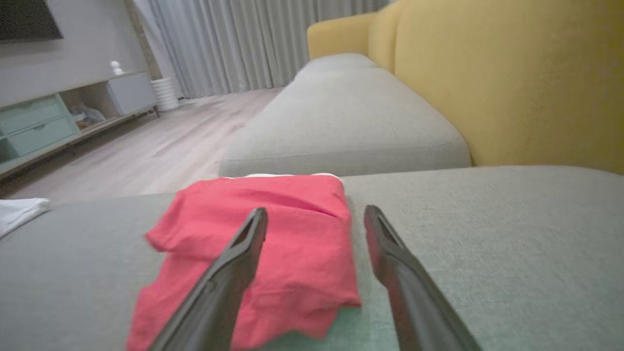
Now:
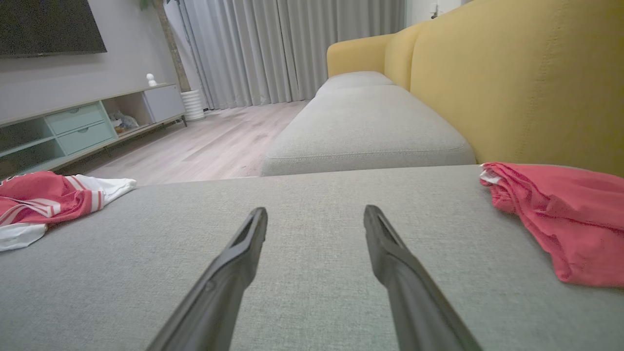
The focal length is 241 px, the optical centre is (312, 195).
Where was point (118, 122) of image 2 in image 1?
[81, 116]
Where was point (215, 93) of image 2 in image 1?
[190, 81]
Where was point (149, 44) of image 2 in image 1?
[113, 28]
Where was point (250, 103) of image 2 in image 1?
[228, 90]
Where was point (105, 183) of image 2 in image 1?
[9, 207]
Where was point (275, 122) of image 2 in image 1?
[253, 111]
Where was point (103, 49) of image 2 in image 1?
[59, 36]
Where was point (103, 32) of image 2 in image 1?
[58, 17]
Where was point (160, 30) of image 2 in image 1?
[124, 12]
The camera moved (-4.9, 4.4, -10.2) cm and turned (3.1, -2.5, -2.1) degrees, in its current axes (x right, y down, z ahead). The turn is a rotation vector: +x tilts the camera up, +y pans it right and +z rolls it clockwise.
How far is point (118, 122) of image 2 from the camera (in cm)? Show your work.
Same point in image 1: (81, 116)
Lens distortion: too large to triangulate
Depth by eye ≈ 219.0 cm
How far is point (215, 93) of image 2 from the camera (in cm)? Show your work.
Same point in image 1: (190, 81)
Lens distortion: small
With the camera's turn undone = (190, 81) rotated by (-3.1, 2.5, 2.1) degrees = (209, 95)
Shift in x = 209 - 215 = -6 px, too small to triangulate
Depth by eye ≈ 366.5 cm
